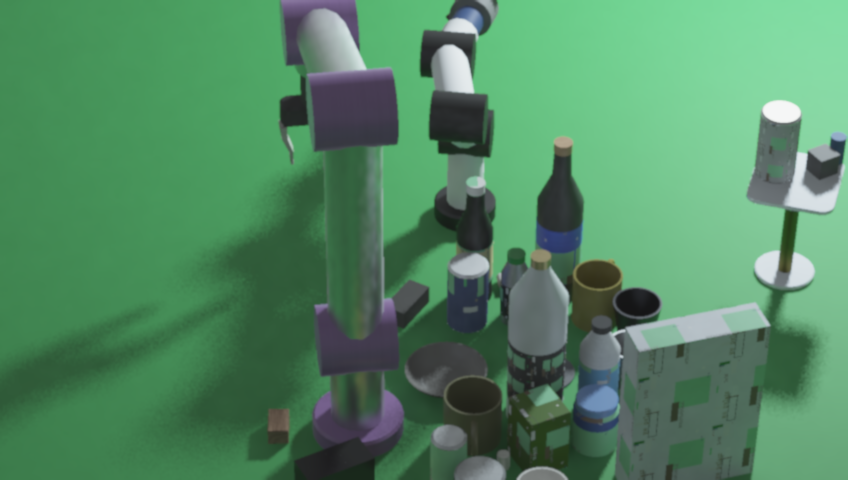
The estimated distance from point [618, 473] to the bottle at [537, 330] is 0.25 metres.
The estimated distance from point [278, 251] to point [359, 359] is 0.55 metres.
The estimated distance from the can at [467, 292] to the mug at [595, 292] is 0.20 metres.
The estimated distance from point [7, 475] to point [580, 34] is 1.52 metres.
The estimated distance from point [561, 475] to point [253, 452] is 0.50 metres.
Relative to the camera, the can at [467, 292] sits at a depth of 3.67 metres.
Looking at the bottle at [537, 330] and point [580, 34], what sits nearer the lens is the bottle at [537, 330].
